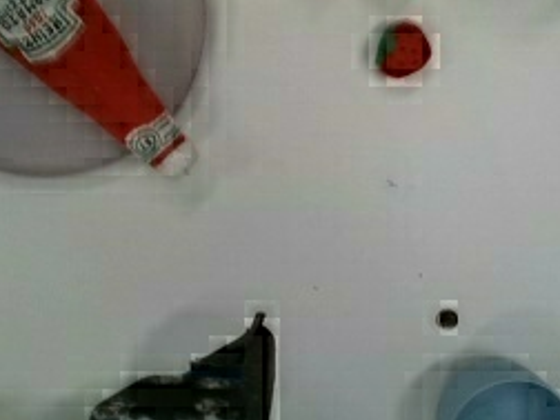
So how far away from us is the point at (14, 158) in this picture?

Around 44.0 cm.

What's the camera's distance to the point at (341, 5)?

Around 45.0 cm.

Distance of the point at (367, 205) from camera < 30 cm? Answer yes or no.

No.

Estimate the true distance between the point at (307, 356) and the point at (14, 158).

Around 23.8 cm.

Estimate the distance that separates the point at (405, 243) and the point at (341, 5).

Around 16.9 cm.

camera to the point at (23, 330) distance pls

Around 46.9 cm.

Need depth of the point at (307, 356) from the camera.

Around 49.0 cm.

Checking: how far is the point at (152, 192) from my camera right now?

Around 45.6 cm.

